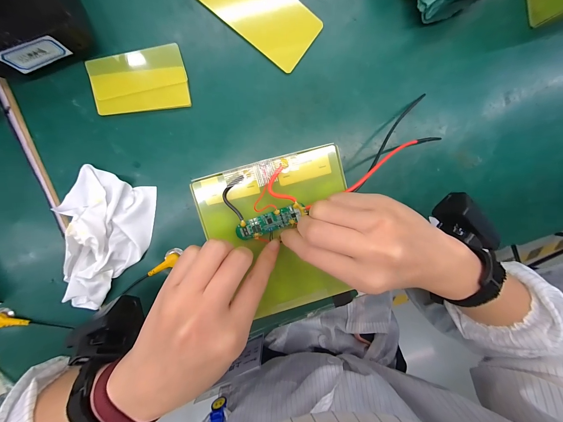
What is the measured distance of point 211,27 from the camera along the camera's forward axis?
0.852 ft

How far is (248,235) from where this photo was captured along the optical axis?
21.6 cm

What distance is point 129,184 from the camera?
0.264m

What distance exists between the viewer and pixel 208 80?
0.869 feet

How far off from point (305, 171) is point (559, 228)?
37.6cm

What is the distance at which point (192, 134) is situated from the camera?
0.890 feet

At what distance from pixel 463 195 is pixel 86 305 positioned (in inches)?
16.99

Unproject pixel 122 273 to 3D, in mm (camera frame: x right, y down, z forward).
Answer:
(-183, 72, 275)

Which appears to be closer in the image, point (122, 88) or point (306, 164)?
point (306, 164)

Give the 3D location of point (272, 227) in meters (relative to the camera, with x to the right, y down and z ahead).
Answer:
(-0.009, 0.015, 0.218)

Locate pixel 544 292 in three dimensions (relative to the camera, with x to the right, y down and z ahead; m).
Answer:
(0.257, 0.080, 0.233)

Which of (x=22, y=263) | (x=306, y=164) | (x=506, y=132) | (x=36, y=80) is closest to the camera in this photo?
(x=306, y=164)

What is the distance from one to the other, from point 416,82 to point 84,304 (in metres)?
0.473

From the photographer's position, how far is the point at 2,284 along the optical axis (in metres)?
0.276

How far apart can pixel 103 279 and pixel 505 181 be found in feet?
1.657

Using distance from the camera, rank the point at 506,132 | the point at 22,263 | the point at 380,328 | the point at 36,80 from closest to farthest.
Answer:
1. the point at 36,80
2. the point at 22,263
3. the point at 506,132
4. the point at 380,328

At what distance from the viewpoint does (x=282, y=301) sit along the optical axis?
0.236 metres

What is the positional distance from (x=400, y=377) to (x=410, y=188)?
0.775 feet

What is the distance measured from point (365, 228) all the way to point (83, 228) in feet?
0.872

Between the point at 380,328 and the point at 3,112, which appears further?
the point at 380,328

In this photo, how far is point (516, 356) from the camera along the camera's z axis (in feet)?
0.809

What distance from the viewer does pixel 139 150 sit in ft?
0.869
